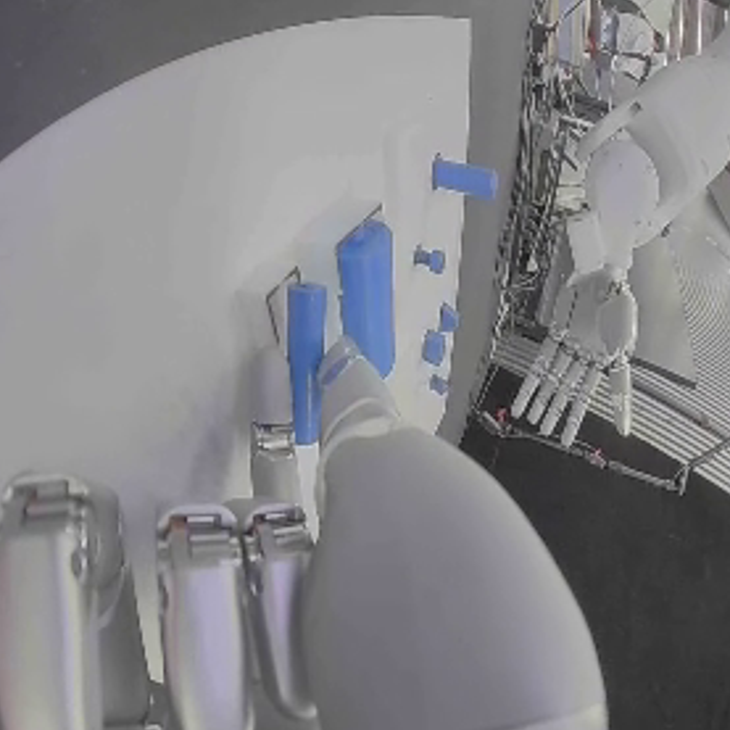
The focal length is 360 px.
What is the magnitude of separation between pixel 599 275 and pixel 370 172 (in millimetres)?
320

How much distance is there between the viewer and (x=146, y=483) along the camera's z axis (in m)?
0.102

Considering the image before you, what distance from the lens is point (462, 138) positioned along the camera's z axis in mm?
295

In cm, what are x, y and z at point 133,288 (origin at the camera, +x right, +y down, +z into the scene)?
(-6.4, -2.0, 8.8)

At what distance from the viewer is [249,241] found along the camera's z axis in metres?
0.123

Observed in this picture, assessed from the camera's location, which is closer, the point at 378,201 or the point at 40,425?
the point at 40,425

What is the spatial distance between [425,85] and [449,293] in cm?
17.7

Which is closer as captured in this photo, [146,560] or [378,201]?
[146,560]

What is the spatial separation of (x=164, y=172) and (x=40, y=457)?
0.234ft

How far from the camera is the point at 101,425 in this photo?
0.279 feet

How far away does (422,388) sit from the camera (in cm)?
34.7

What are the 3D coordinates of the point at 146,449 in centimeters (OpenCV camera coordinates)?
(-7.1, 1.9, 10.0)

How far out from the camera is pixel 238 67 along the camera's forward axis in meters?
0.102

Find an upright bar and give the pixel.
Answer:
[307,354]

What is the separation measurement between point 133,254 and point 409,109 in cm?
17.7

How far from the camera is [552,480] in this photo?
40.60 inches

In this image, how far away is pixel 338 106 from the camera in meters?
0.148

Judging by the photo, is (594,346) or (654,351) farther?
(654,351)
